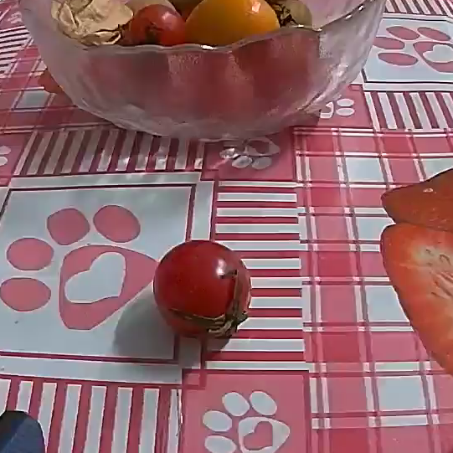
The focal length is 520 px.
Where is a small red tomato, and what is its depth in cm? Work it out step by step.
Location: (203, 283)
Edge pixels: (153, 284), (250, 291)
Size in the image = √((250 − 153)² + (291 − 284)²) = 97 px
Actual size ≈ 2.3 cm
Depth = focal length × actual size ÷ size in the image = 520 × 2.3 ÷ 97 = 12.3 cm
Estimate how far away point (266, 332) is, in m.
0.13
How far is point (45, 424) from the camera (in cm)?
11.5
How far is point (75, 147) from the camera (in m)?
0.17
